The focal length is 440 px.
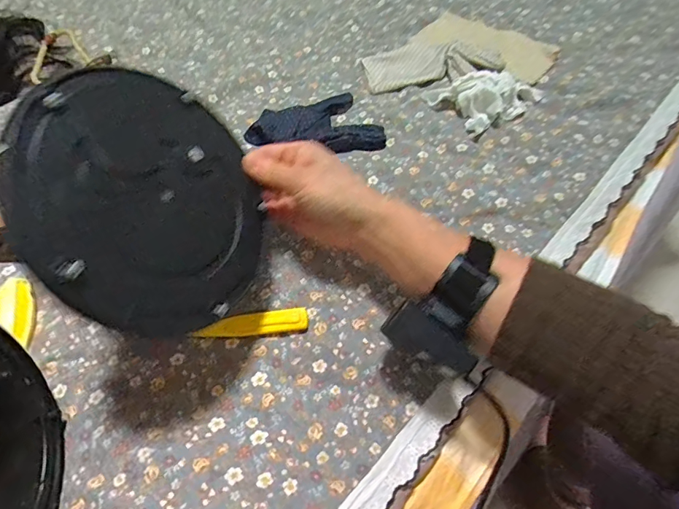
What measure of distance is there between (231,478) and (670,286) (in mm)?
1298

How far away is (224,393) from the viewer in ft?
1.21

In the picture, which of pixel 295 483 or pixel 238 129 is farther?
pixel 238 129

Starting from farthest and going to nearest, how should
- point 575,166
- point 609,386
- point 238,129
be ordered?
1. point 238,129
2. point 575,166
3. point 609,386

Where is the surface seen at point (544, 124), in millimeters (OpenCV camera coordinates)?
(244, -155, 536)

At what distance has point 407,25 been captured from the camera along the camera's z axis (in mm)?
683

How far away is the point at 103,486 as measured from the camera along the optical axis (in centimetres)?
32.1

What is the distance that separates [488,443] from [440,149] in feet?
1.07

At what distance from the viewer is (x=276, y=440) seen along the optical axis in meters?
0.35

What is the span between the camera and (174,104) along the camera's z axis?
0.32 metres

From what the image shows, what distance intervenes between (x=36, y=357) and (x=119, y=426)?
11.3 centimetres

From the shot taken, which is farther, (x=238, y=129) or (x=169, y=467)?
(x=238, y=129)

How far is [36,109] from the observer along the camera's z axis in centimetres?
24.7

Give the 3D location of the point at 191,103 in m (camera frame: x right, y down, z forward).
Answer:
(-0.115, -0.117, 0.334)

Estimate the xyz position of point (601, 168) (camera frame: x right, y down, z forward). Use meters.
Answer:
(0.285, -0.094, 0.493)

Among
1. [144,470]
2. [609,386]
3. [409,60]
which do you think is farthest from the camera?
[409,60]

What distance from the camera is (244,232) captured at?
357mm

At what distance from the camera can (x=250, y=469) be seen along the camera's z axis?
331 mm

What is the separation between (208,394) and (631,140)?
53.0 cm

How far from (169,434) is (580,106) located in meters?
0.57

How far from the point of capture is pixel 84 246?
0.26 m

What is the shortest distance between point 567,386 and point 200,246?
0.28 meters

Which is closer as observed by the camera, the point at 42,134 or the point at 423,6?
the point at 42,134
